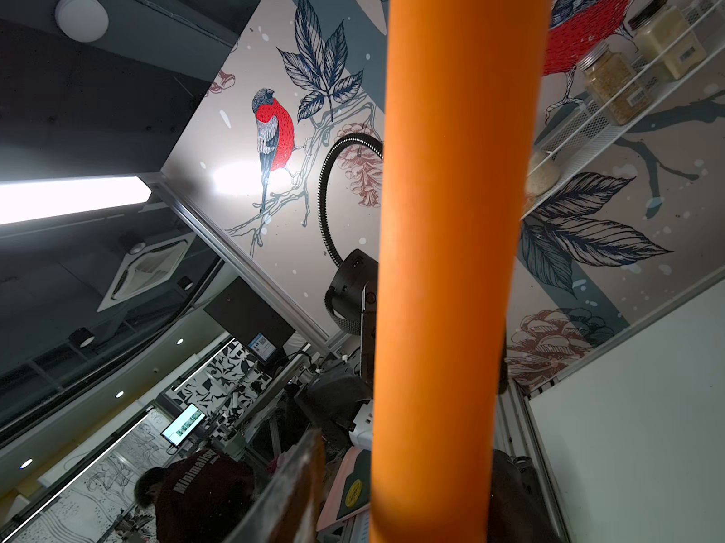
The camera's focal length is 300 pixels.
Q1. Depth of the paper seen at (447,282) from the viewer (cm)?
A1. 5.4 cm.

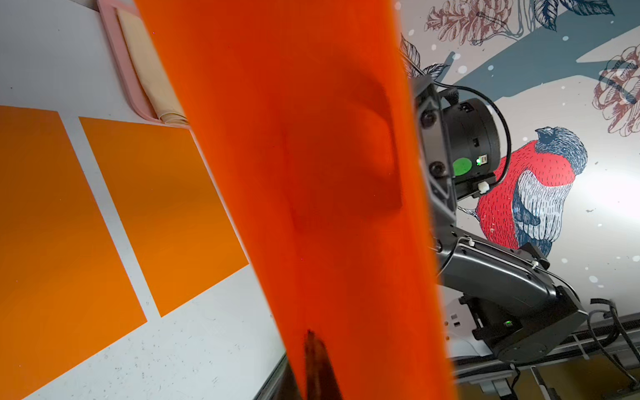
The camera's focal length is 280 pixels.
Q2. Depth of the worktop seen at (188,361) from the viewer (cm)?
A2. 38.4 cm.

